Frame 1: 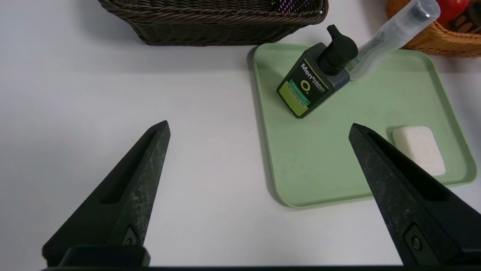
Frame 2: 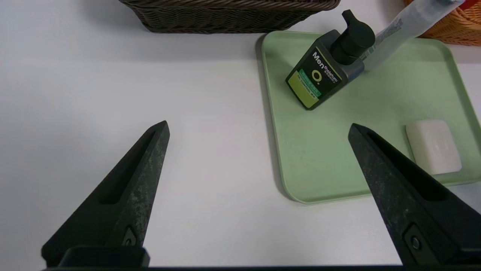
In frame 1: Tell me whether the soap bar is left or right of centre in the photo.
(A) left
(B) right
(B) right
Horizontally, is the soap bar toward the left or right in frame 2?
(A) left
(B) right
(B) right
